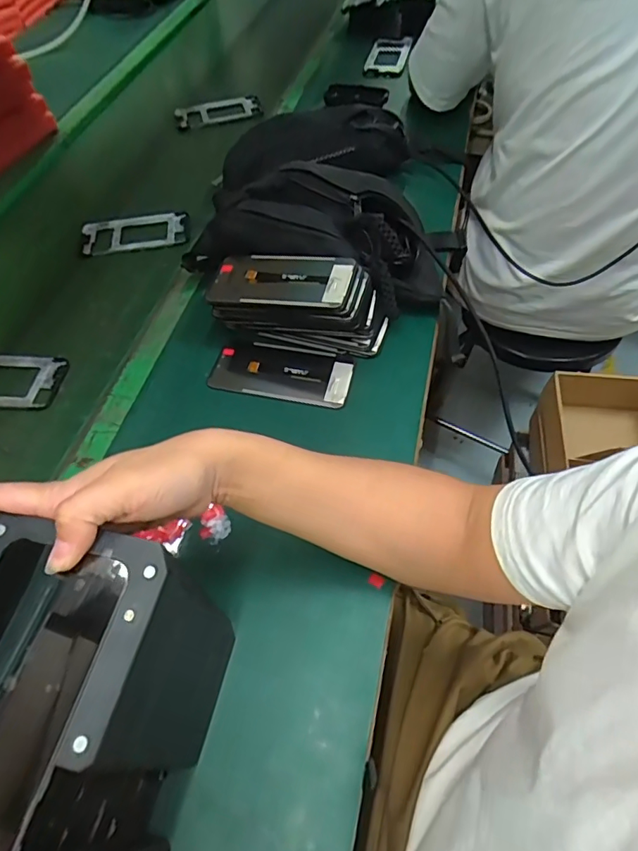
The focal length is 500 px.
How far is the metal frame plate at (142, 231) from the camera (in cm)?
72.9
